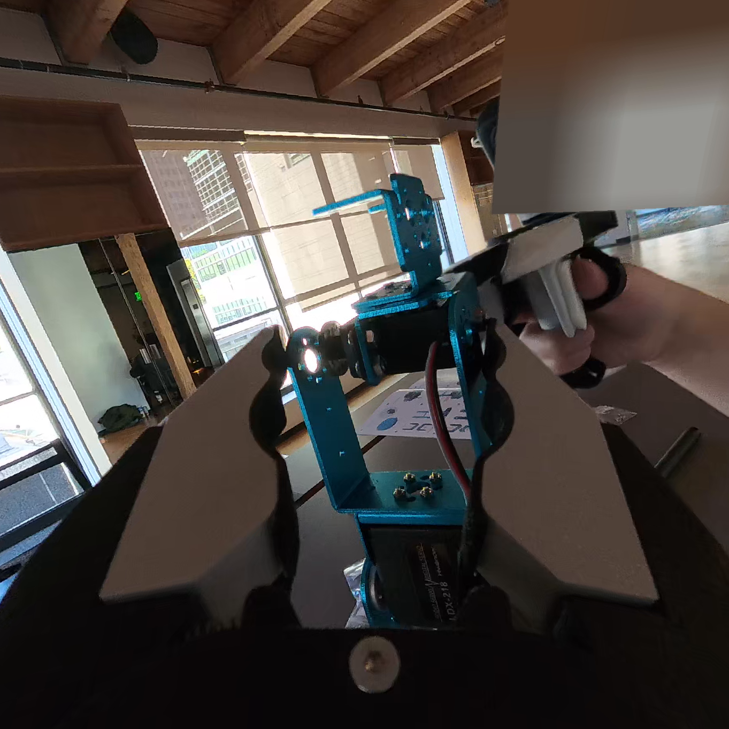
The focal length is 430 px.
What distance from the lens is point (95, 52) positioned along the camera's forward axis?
295.4 centimetres

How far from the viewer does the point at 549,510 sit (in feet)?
0.232

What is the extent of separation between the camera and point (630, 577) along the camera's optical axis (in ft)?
0.198

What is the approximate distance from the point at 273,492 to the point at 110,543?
0.025 meters

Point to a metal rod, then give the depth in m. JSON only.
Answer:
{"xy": [677, 451], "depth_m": 0.468}

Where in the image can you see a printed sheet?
(419, 412)

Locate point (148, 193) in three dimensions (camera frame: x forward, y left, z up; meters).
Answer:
(3.098, 1.483, 1.185)

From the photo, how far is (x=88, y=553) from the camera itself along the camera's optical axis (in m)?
0.069

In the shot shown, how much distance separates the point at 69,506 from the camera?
7.018 ft

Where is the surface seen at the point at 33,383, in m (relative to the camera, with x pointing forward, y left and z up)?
(3.047, 2.212, -0.130)

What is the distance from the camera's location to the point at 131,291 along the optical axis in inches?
117.09

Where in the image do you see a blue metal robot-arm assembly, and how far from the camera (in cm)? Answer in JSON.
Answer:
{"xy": [346, 434], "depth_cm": 16.2}

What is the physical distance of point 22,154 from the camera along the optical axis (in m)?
2.780

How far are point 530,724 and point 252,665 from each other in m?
0.031

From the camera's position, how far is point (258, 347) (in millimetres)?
119

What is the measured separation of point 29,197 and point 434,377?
3.500m
